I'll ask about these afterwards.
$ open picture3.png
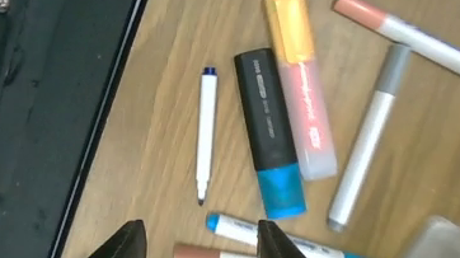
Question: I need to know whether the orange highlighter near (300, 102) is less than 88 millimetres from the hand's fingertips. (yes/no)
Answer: No.

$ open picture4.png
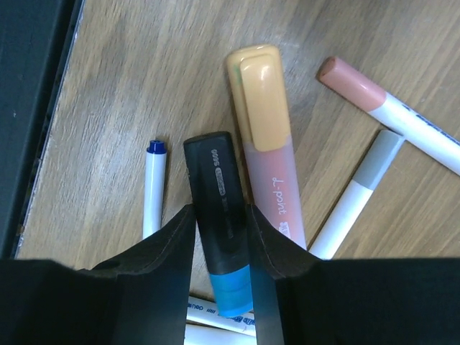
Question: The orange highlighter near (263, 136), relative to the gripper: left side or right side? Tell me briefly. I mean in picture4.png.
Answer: The orange highlighter near (263, 136)? right.

